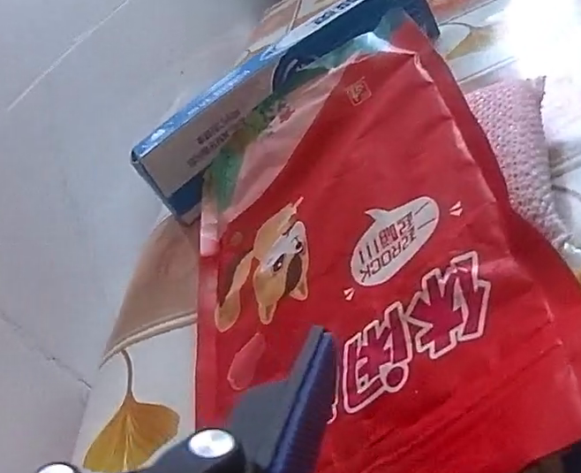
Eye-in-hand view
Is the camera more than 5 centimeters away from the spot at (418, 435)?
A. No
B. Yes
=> B
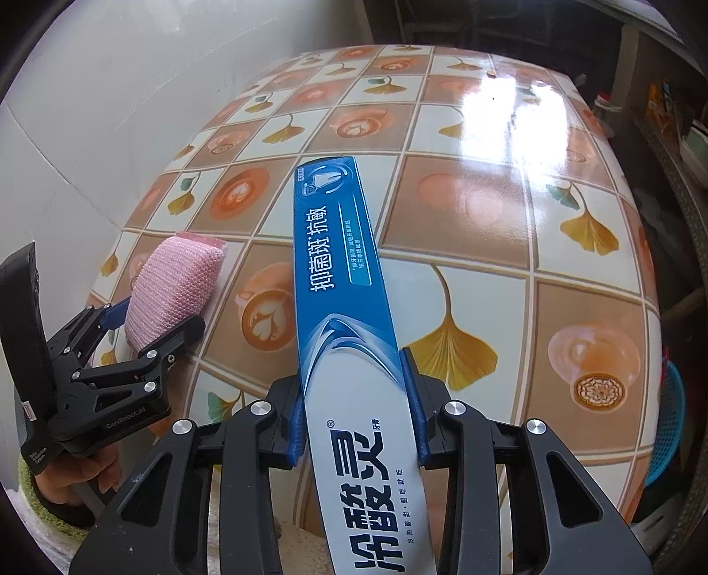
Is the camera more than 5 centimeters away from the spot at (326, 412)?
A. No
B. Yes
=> B
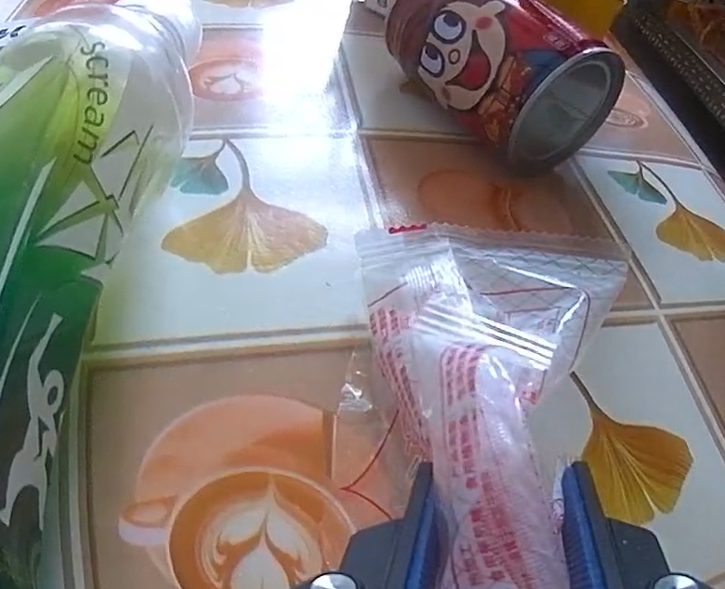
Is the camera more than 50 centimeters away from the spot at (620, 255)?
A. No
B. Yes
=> A
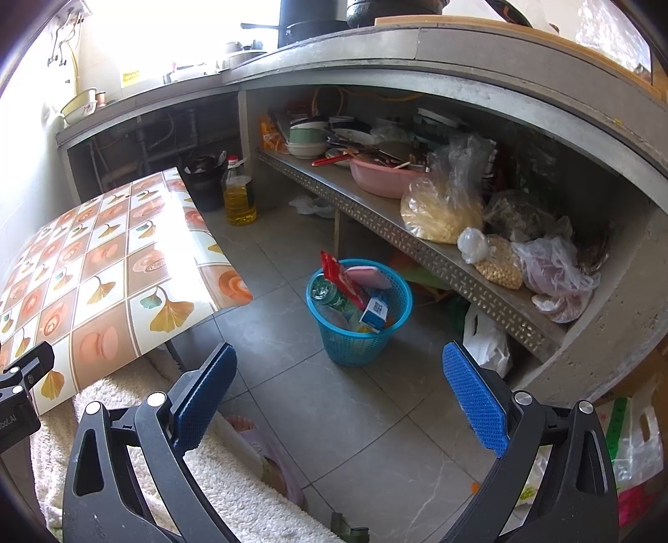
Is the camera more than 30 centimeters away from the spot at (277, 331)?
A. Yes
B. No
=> A
